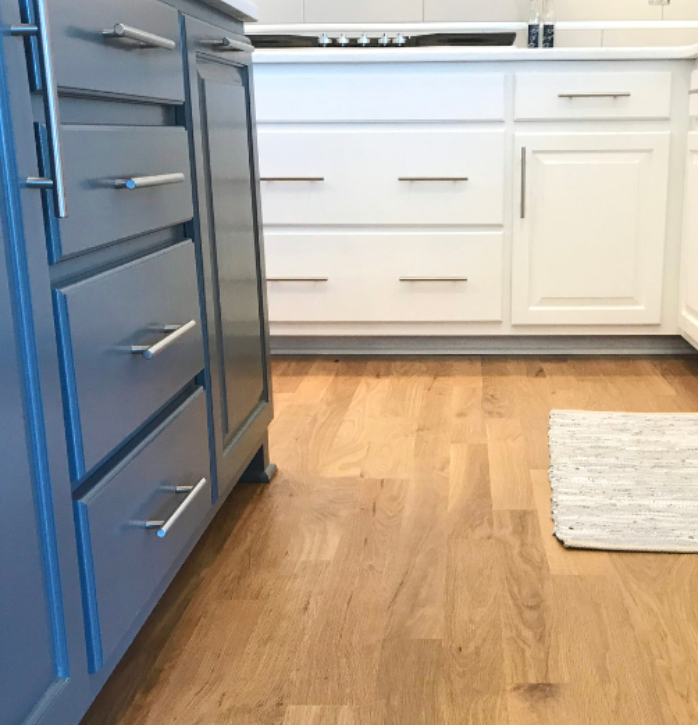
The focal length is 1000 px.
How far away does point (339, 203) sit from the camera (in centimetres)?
302

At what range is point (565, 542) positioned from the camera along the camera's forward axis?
174 cm

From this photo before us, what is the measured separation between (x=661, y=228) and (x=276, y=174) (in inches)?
45.5

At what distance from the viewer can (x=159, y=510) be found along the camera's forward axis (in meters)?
1.33

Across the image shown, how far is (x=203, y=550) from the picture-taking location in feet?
5.80

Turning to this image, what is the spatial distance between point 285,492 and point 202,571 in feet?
1.30

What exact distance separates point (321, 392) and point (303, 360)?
1.34 ft

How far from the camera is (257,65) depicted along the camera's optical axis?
2959 mm

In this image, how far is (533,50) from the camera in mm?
2872

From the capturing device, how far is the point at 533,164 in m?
2.96

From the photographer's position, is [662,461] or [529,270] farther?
[529,270]

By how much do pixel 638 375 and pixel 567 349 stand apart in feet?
1.05

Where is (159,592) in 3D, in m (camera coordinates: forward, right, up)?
(1.37, -0.26, -0.31)

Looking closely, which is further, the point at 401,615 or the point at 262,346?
the point at 262,346

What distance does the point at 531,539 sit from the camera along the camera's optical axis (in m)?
1.77

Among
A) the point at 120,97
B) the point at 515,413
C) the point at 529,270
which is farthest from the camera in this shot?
the point at 529,270

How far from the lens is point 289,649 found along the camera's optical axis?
4.61ft

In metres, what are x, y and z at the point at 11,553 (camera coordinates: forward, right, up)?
(0.90, -0.30, -0.17)

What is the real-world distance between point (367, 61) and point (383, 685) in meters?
2.08

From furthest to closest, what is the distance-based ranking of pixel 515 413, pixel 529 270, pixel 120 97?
pixel 529 270, pixel 515 413, pixel 120 97

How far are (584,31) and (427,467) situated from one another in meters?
1.93

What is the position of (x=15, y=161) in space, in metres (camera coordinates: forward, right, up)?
(0.92, -0.30, 0.18)

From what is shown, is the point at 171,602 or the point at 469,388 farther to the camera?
the point at 469,388
